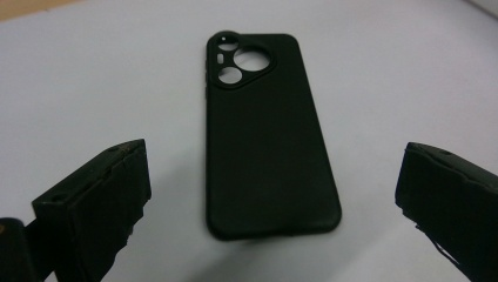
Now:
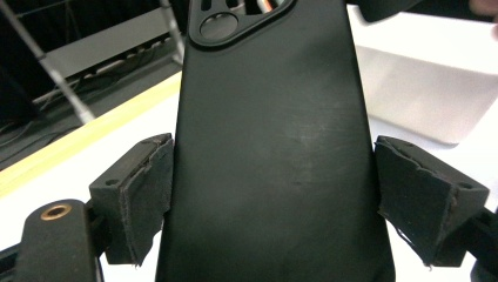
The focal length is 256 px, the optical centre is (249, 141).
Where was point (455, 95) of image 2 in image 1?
out of view
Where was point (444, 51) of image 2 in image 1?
out of view
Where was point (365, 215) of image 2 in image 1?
moved
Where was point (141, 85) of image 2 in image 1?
out of view
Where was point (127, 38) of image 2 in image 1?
out of view
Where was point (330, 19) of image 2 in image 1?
moved
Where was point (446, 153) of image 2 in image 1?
out of view
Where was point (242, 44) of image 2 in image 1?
moved
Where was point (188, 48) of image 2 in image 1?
moved
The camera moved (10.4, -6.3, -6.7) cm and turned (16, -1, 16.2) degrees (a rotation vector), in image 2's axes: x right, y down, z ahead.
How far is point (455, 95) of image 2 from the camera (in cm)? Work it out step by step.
Match in image 1: out of view, so can't triangulate
Estimated depth: about 24.1 cm
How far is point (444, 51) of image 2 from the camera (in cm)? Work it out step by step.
Match in image 1: out of view, so can't triangulate
Estimated depth: about 31.6 cm
